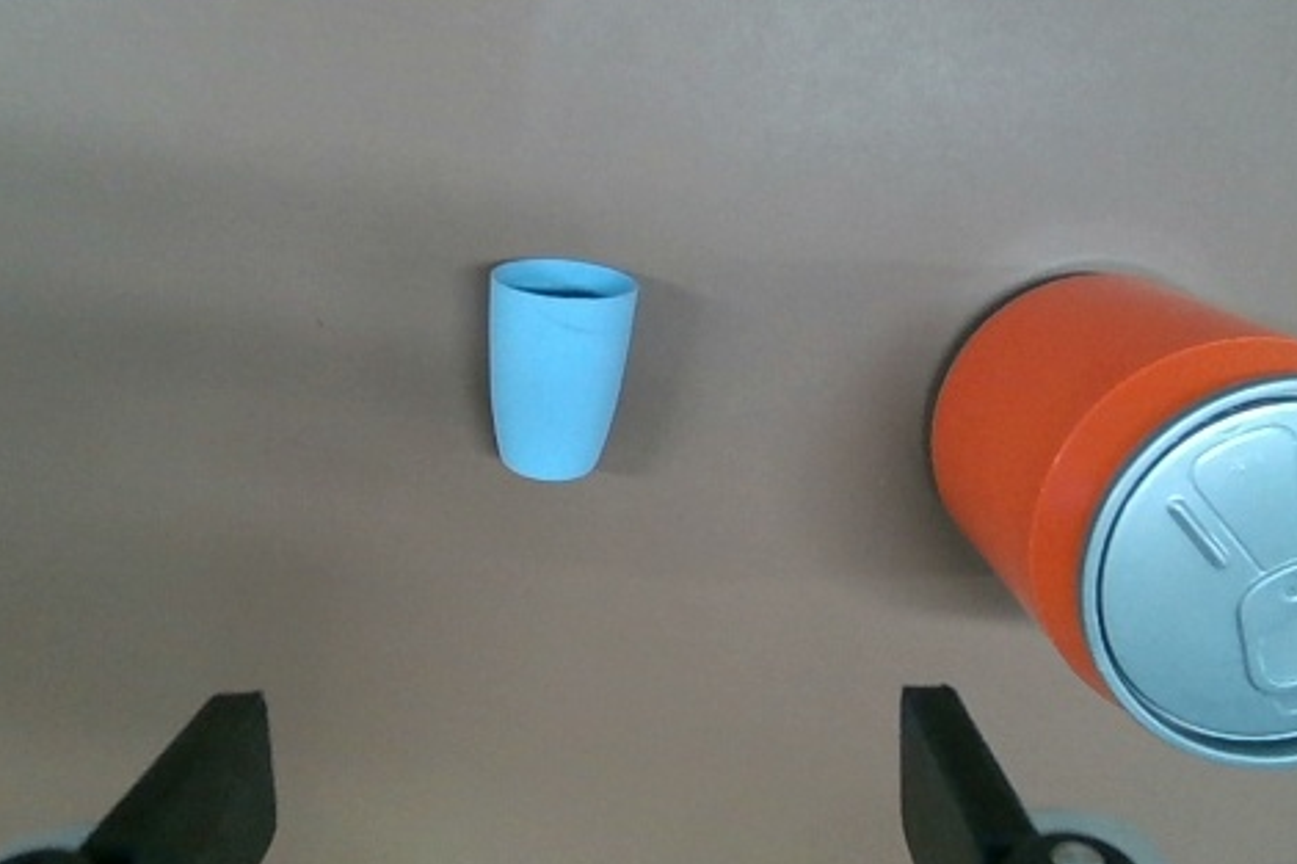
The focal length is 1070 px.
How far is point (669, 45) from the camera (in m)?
0.575
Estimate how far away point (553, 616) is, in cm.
63.9
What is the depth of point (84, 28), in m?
0.572
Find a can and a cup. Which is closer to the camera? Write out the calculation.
Can: at (1204, 509), depth ≈ 41.1 cm
Cup: at (561, 368), depth ≈ 53.9 cm
Depths: 41.1 < 53.9
Closer to the camera: can
